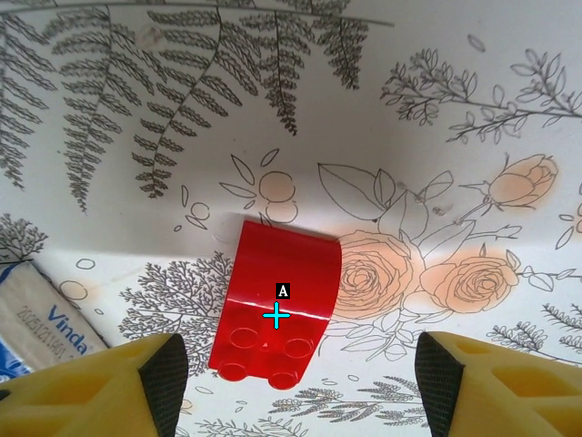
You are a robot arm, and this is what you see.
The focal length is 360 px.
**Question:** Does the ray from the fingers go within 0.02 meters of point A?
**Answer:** Yes

